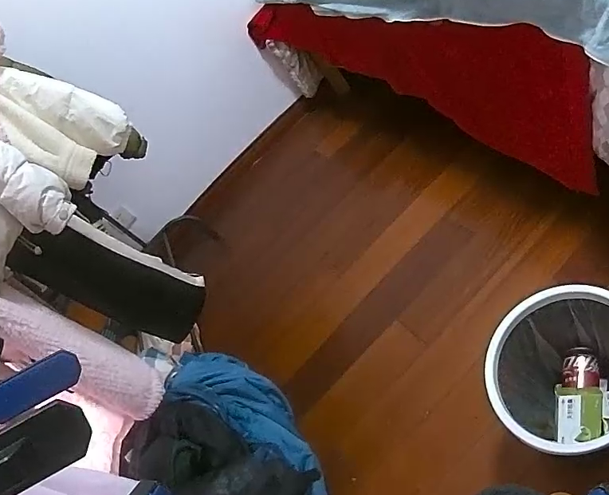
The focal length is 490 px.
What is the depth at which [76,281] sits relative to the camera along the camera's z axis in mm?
953

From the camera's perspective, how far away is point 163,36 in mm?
1662

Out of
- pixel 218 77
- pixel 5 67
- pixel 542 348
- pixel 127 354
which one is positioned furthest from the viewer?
pixel 218 77

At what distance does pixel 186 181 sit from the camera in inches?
77.16

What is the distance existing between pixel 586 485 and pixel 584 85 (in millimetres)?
712

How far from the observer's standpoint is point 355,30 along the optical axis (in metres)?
1.304

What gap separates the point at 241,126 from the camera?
197.2cm

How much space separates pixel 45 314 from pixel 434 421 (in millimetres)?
769

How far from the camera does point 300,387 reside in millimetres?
1177

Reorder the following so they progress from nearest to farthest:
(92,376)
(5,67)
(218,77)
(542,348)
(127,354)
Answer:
1. (542,348)
2. (92,376)
3. (127,354)
4. (5,67)
5. (218,77)

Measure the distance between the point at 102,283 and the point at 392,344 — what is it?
66.0 cm

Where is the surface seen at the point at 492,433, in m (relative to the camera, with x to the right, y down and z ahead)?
(0.353, 0.346, 0.835)

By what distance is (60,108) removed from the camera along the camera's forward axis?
1.081 metres

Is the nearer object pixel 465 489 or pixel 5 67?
pixel 465 489

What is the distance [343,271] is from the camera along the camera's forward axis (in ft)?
4.377

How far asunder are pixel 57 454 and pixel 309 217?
1.454 m

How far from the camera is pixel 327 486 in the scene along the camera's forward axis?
0.972 meters

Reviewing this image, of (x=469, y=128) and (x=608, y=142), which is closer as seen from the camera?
(x=608, y=142)

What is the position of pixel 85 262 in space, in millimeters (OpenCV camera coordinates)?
(-450, 13, 945)

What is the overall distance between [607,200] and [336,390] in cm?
78.0

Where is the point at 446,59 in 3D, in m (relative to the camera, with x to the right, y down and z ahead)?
(0.309, -0.448, 1.057)

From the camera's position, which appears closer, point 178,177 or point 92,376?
point 92,376
